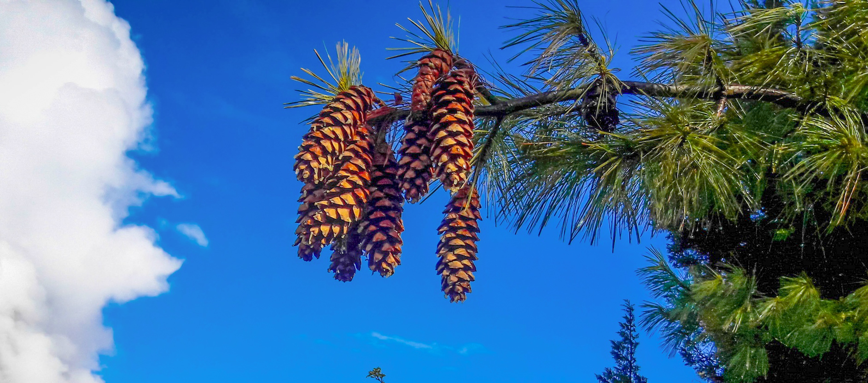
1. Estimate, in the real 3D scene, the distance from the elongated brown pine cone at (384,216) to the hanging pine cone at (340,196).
3.0 inches
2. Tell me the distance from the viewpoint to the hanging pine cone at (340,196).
28.5 inches
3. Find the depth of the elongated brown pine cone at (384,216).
30.9 inches
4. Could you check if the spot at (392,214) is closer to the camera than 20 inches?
no
